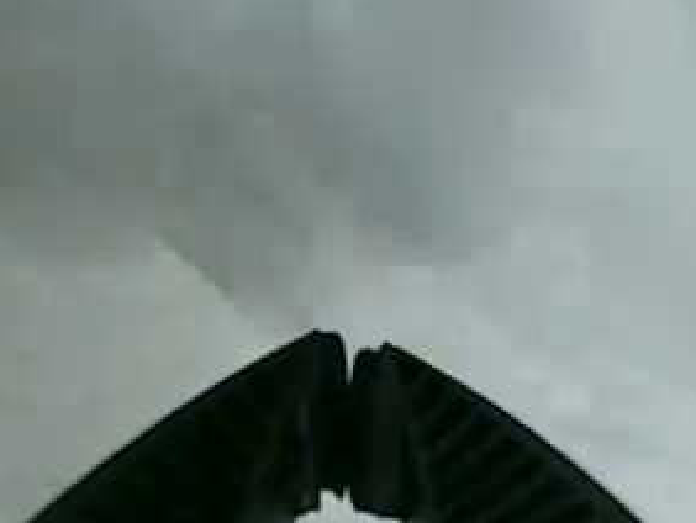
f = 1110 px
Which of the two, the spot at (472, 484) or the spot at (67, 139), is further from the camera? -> spot at (67, 139)
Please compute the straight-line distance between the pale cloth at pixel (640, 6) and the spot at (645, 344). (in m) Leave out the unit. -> 0.050
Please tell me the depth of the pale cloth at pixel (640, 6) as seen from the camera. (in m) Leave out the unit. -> 0.141
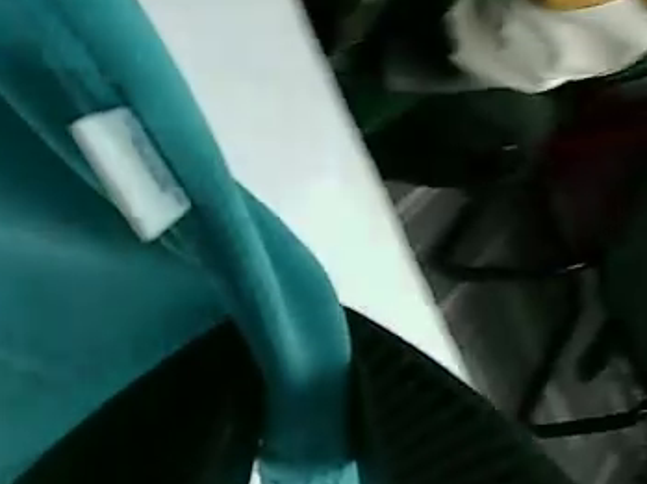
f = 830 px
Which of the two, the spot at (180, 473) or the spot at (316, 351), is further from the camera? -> spot at (316, 351)
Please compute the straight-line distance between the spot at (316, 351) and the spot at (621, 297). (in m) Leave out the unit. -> 1.450
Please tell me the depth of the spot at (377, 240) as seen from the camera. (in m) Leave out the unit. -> 0.538
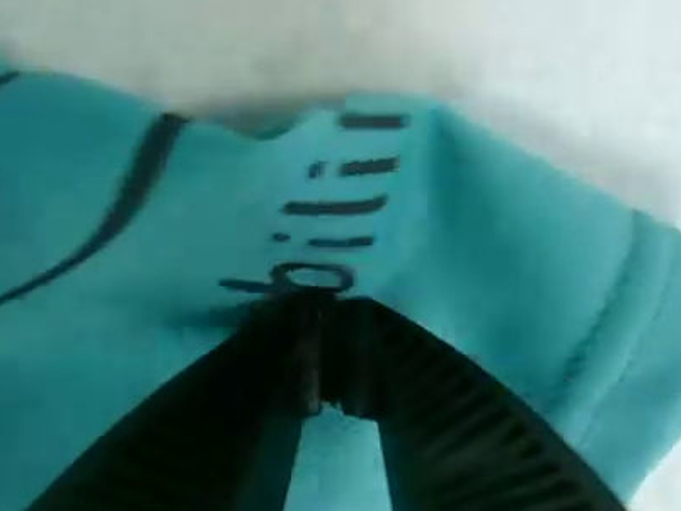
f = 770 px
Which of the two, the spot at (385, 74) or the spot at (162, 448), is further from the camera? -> spot at (385, 74)
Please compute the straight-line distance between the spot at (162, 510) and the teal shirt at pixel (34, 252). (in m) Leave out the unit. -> 0.053
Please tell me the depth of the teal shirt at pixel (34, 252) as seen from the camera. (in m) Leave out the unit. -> 0.124
